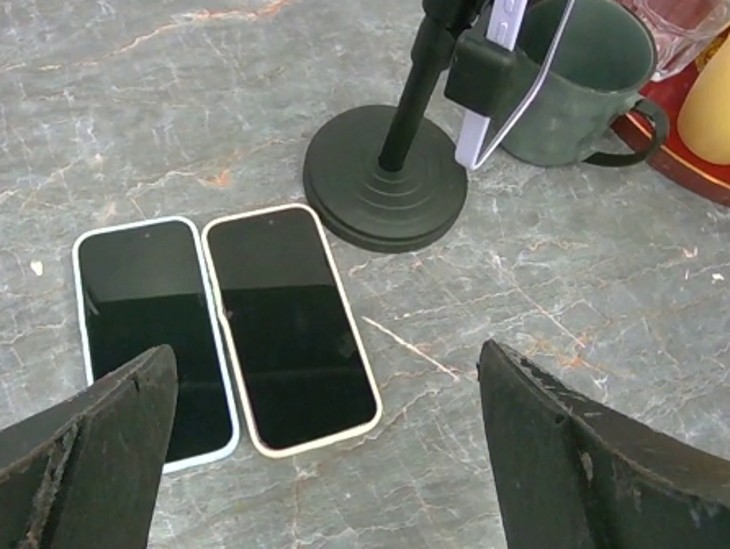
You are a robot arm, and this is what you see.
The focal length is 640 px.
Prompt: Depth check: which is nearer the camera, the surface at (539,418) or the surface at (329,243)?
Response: The surface at (539,418) is closer to the camera.

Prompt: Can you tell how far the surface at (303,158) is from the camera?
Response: Roughly 44.3 centimeters.

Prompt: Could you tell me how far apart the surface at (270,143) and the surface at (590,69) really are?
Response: 22.9 centimeters

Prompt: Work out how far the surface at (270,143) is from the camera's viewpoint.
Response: I'd say 44.4 centimeters.

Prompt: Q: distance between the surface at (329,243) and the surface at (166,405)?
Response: approx 28.4 centimeters

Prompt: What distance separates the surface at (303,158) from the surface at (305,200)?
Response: That's roughly 3.4 centimeters.

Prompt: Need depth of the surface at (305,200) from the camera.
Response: 42.8 centimeters from the camera.

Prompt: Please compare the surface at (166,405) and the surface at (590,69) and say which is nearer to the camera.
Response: The surface at (166,405).

